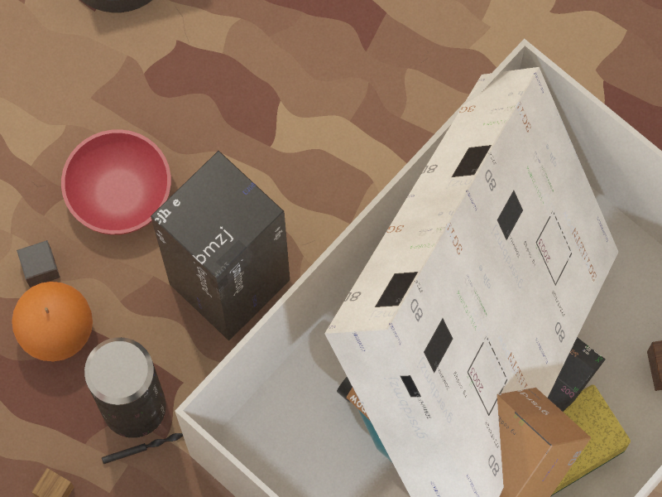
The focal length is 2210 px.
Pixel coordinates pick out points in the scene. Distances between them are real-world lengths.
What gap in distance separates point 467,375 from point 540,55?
0.934 ft

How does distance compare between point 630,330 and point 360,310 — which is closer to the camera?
point 360,310

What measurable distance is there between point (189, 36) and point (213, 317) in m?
0.265

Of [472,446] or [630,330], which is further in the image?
[630,330]

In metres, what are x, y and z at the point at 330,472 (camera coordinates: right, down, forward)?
(0.000, 0.183, 1.799)

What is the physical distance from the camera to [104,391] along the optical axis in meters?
1.685

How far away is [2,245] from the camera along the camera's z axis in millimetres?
1859

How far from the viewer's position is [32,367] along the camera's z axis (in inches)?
72.00

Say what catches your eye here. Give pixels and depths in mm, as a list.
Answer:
- block (38,263): 1826 mm
- box (223,244): 1656 mm

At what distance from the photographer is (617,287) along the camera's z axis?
1843 mm

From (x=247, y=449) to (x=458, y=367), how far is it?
28.9 cm

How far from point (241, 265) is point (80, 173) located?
0.245m

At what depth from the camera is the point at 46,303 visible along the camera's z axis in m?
1.782

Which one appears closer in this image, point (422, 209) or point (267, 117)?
point (422, 209)

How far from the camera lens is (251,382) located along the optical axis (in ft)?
5.830

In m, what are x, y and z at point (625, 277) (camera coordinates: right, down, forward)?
(0.246, 0.024, 1.845)

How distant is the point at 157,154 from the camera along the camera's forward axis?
185.4cm

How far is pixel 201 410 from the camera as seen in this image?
1698mm
